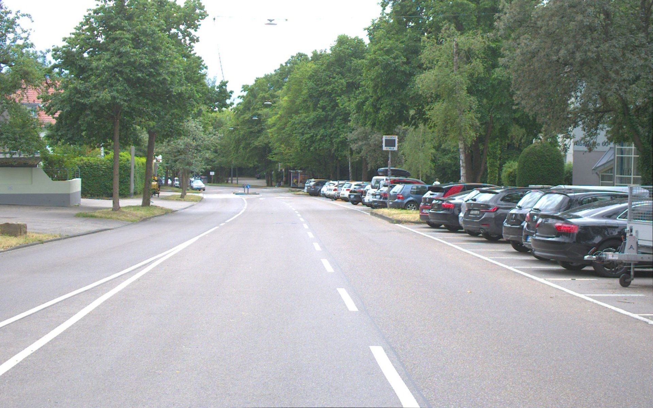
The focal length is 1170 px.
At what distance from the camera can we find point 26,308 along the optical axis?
557 inches

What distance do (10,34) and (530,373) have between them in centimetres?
4878

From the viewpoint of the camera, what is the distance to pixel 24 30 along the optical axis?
53.7 m

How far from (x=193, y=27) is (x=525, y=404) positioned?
47.8 meters

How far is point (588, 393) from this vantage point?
8723mm

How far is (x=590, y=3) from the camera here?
29.1 metres

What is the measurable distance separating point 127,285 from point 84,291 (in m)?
0.86

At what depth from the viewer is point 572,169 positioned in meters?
70.5

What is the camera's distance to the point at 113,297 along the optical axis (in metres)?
15.4

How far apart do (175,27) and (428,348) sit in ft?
120

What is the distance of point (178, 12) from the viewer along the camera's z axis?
53.1 meters

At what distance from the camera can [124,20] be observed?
4434 cm

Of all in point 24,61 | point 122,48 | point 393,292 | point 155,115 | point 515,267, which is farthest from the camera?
point 24,61

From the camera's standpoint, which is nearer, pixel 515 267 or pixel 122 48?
pixel 515 267

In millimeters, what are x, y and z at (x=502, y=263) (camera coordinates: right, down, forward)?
(3480, 1231, 22782)

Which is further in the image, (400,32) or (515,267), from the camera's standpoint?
(400,32)

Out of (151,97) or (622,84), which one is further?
(151,97)

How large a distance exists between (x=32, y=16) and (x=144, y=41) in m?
11.9

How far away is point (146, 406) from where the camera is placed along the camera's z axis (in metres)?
8.08

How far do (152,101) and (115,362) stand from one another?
3701 centimetres

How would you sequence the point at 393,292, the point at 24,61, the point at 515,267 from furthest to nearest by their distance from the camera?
1. the point at 24,61
2. the point at 515,267
3. the point at 393,292

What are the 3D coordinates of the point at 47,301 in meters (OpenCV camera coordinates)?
(-3.55, 1.30, 14.95)

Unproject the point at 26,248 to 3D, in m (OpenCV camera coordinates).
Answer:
(-6.59, 1.06, 25.80)
